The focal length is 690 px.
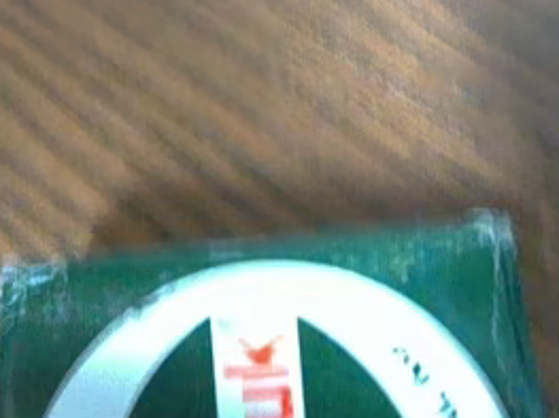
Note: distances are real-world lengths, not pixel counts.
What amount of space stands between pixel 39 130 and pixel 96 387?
0.173ft

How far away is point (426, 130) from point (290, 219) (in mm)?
26

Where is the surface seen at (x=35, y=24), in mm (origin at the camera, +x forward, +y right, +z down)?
(117, -41, -31)

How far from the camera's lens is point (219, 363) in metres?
0.075

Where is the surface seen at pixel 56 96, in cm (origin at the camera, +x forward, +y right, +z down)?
(11.3, -3.6, -1.8)

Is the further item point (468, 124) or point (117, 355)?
point (468, 124)

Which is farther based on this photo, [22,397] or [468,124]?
[468,124]

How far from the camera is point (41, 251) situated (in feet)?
0.350

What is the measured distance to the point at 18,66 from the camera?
11.5 cm

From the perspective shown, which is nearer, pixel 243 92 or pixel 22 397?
pixel 22 397

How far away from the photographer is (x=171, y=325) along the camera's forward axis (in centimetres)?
7.6

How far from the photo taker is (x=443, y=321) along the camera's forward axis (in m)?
0.077

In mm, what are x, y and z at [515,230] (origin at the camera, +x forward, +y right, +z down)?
(106, 36, 3)

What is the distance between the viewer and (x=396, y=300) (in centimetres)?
7.7

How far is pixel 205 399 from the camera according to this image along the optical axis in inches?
2.92

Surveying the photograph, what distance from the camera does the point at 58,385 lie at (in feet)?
0.246

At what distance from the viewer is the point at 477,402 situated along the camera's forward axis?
0.074 metres

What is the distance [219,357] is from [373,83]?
5.7 centimetres

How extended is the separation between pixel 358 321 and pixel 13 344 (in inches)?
1.53

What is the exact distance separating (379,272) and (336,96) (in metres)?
0.043

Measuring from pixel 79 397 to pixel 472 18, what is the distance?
0.280 ft
